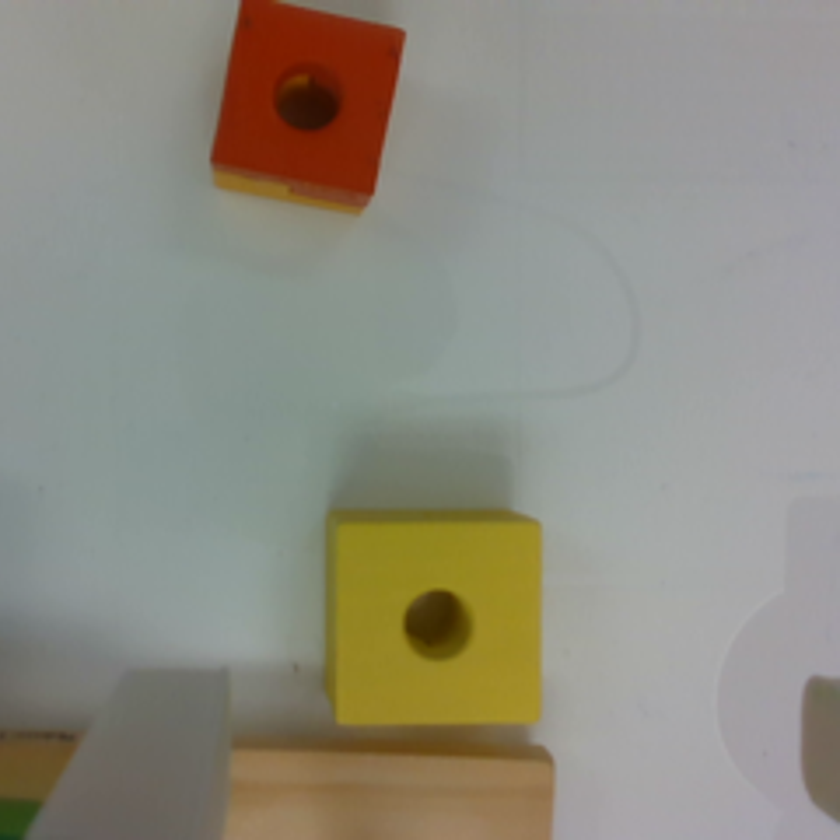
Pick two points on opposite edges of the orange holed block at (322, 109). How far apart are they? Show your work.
True span ~ 3.9 cm
Edge pixels: (224, 89), (385, 122)
Span in the image = sqrt((385 - 224)**2 + (122 - 89)**2) = 164 px
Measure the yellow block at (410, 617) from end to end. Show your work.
True span ~ 5.1 cm
Edge pixels: (330, 617), (540, 617)
Span in the image = 540 - 330 = 210 px
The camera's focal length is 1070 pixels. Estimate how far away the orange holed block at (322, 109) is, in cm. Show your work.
Distance from the camera = focal length * true span / span in the image = 1070 * 3.9 / 164 = 25.4 cm
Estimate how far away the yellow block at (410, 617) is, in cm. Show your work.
Distance from the camera = focal length * true span / span in the image = 1070 * 5.1 / 210 = 26.0 cm
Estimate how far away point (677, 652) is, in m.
0.293
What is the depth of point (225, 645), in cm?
29.0
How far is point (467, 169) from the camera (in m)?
0.289
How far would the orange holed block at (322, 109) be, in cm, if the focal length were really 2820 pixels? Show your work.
Distance from the camera = focal length * true span / span in the image = 2820 * 3.9 / 164 = 67.1 cm
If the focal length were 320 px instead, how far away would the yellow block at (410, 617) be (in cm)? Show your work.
Distance from the camera = focal length * true span / span in the image = 320 * 5.1 / 210 = 7.8 cm
